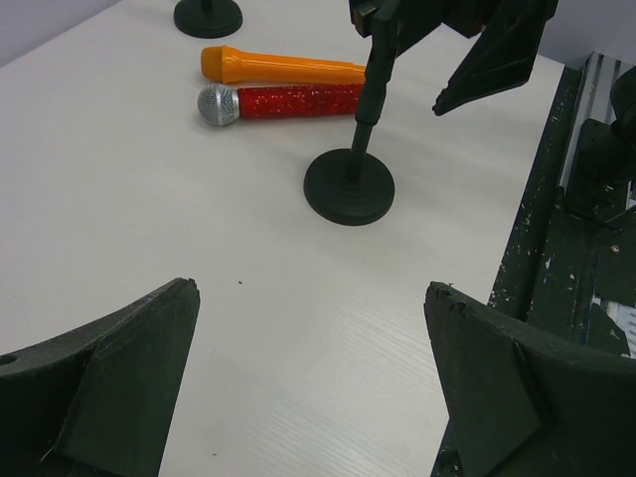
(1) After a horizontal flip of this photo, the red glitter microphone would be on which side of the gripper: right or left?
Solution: right
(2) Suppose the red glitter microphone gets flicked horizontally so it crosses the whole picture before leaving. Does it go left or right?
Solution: right
